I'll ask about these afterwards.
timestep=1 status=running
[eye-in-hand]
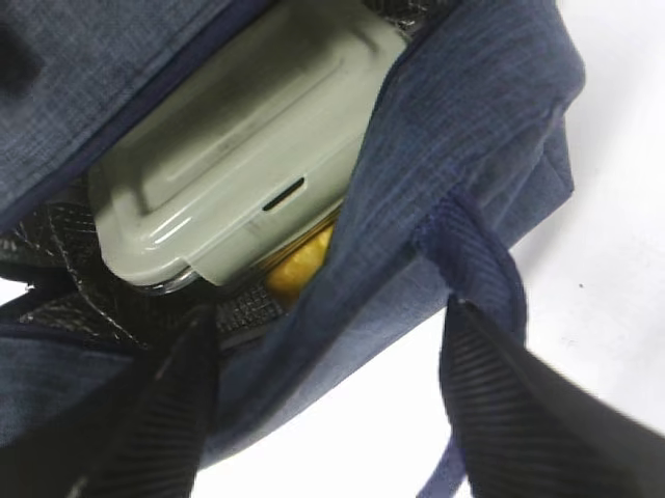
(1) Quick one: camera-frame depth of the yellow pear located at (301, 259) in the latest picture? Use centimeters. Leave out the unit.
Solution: 21.5
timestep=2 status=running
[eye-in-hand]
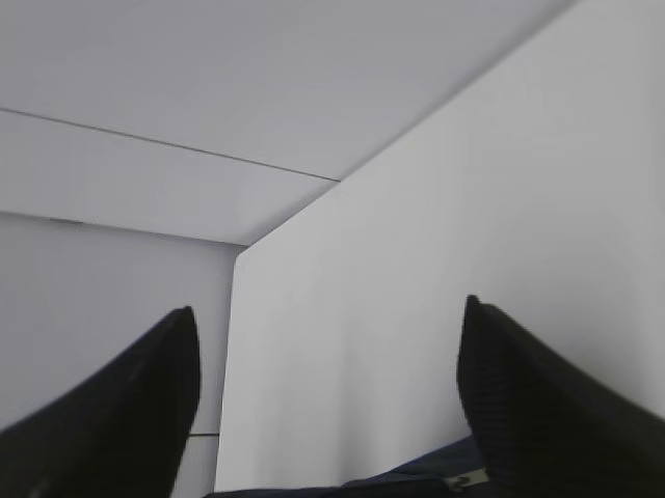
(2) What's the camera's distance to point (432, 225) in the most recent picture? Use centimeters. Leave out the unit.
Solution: 37.7
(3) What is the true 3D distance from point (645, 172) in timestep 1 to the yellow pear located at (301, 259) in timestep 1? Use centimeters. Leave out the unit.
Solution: 20.7
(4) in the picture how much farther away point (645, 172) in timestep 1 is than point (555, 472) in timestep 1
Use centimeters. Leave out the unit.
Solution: 22.1
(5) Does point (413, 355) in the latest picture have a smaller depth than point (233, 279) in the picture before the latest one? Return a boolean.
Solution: False
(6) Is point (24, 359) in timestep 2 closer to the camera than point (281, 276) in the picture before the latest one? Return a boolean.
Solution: False
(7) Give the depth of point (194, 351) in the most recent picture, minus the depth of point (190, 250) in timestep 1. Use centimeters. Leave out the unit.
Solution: -7.4
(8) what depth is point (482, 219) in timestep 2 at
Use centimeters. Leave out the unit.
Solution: 33.0
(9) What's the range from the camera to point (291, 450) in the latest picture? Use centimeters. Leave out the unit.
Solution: 53.7
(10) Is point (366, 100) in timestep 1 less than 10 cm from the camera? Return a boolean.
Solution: False
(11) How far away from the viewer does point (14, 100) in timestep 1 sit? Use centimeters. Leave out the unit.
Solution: 14.7
